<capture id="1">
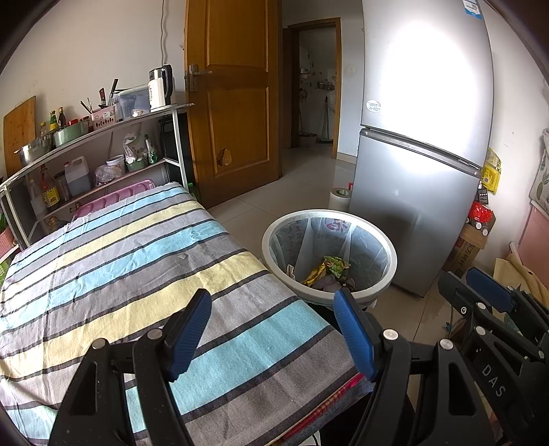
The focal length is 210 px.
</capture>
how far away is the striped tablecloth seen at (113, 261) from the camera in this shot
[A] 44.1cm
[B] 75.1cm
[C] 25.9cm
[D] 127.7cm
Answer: [C] 25.9cm
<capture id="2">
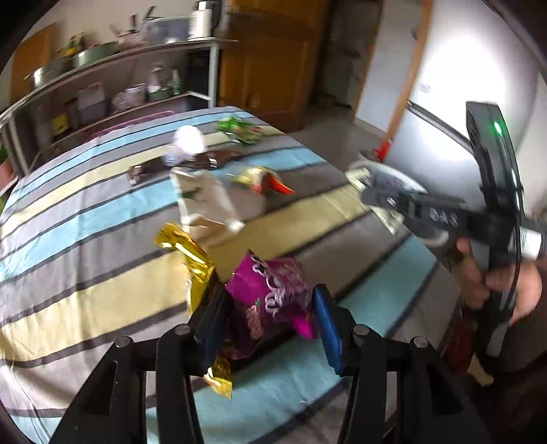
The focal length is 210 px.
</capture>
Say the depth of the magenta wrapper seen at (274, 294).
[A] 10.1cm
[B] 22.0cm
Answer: [A] 10.1cm
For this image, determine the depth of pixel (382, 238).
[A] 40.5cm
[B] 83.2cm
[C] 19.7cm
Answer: [C] 19.7cm
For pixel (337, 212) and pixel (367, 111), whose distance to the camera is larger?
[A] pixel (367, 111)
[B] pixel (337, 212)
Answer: [A] pixel (367, 111)
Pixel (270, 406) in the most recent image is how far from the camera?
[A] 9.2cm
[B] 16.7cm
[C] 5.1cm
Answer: [A] 9.2cm
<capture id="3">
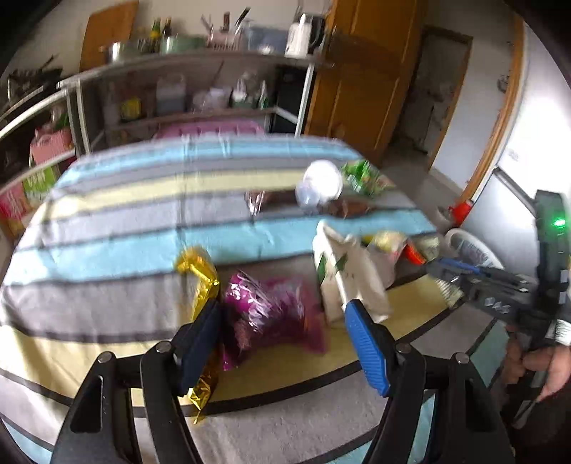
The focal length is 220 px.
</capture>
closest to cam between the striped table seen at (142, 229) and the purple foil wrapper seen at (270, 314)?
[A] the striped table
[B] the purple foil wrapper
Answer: [B] the purple foil wrapper
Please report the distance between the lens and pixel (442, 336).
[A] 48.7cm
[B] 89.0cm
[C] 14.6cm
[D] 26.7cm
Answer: [C] 14.6cm
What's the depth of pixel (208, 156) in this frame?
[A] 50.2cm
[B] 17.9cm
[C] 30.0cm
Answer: [C] 30.0cm
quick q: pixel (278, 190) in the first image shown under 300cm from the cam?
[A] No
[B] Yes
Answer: [B] Yes
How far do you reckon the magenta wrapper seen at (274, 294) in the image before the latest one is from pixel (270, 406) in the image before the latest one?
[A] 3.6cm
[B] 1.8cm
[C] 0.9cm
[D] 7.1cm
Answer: [D] 7.1cm
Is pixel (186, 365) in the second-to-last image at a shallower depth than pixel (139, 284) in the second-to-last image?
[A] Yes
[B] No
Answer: [A] Yes
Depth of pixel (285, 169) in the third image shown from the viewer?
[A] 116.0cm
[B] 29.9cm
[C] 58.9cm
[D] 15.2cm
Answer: [B] 29.9cm
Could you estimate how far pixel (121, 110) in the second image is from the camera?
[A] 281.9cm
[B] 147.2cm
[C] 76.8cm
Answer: [C] 76.8cm
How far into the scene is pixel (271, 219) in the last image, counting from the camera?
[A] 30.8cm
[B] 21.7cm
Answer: [B] 21.7cm
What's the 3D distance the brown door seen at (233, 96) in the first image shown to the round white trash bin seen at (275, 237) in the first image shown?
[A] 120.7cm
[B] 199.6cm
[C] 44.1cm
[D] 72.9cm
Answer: [A] 120.7cm
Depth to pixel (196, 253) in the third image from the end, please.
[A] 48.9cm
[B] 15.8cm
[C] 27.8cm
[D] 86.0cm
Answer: [C] 27.8cm
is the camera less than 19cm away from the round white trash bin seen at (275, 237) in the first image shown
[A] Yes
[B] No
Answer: [B] No
